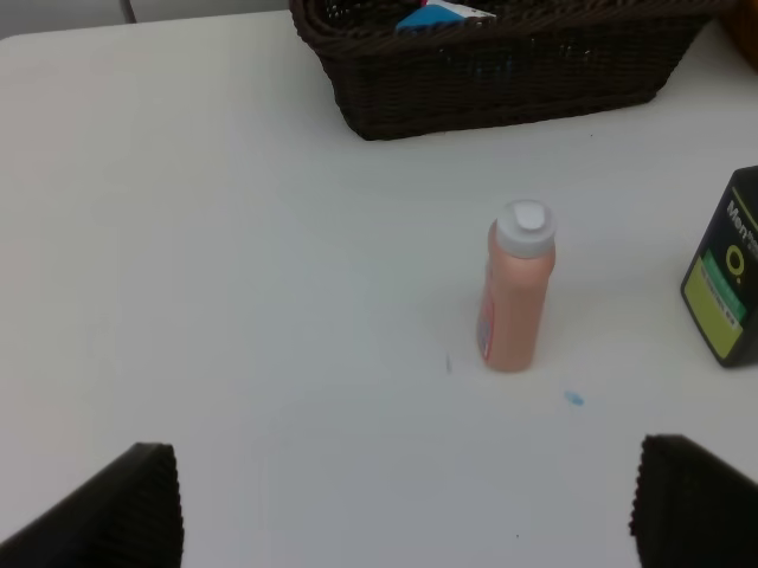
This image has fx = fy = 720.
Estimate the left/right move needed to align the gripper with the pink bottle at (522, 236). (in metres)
Right by 0.063 m
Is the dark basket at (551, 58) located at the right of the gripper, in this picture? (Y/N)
Y
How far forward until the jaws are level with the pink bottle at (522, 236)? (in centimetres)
22.0 cm
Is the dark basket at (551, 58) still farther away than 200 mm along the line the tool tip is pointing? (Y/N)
Y
